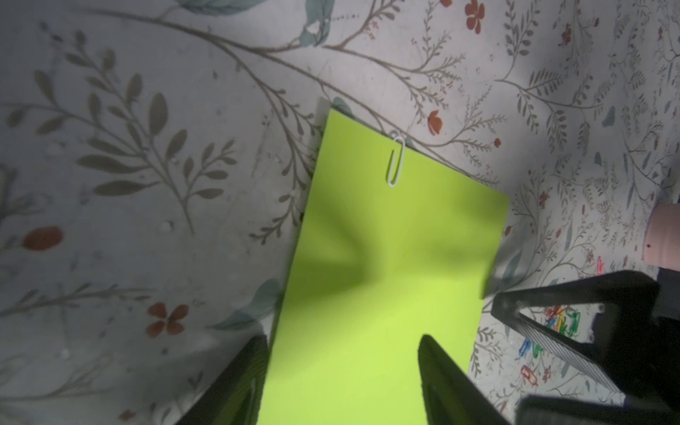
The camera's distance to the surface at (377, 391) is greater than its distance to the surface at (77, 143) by 6.7 cm.
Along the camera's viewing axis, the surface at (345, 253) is 11.1 cm out.
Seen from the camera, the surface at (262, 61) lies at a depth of 8.5 cm.
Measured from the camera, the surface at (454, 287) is 15.3 cm away.
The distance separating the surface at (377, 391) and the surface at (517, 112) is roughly 18.7 cm.
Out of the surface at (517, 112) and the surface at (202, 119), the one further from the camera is the surface at (517, 112).
